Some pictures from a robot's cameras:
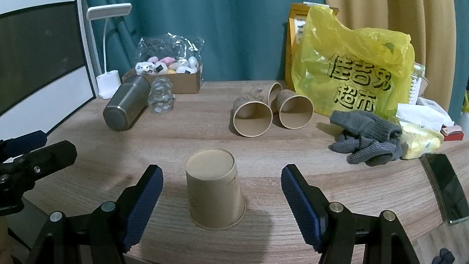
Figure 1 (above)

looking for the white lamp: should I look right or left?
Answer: Left
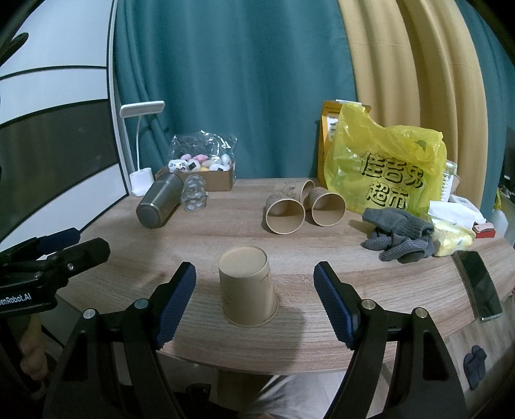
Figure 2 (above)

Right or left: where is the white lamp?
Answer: Left
